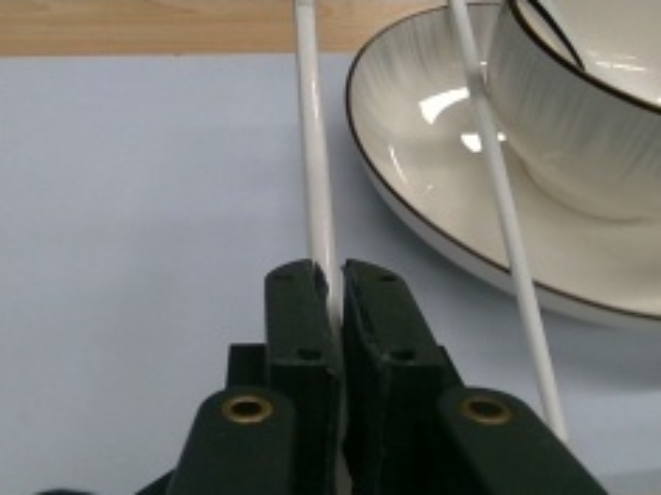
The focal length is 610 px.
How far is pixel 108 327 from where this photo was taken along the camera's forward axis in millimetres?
187

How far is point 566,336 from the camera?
0.696 feet

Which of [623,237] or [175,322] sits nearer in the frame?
[175,322]

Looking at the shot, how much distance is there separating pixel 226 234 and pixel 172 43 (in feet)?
0.55

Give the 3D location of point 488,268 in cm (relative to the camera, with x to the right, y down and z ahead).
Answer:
(4.7, 0.7, 19.0)

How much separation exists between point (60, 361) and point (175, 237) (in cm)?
6.1

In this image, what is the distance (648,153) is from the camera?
0.19 meters

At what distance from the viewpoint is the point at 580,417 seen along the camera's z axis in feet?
0.63

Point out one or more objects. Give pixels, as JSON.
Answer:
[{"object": "white chopstick", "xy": [316, 122]}]

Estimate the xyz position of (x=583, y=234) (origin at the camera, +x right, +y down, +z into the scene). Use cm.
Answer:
(9.2, -0.4, 23.5)

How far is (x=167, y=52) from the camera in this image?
0.33 m

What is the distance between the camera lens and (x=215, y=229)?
0.22 meters

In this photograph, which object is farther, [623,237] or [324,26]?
[324,26]

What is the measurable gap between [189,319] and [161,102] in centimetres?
11.8

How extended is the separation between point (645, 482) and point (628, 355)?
4.4cm

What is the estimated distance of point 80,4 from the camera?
0.35m

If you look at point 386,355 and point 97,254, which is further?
point 97,254

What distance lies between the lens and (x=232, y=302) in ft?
0.66
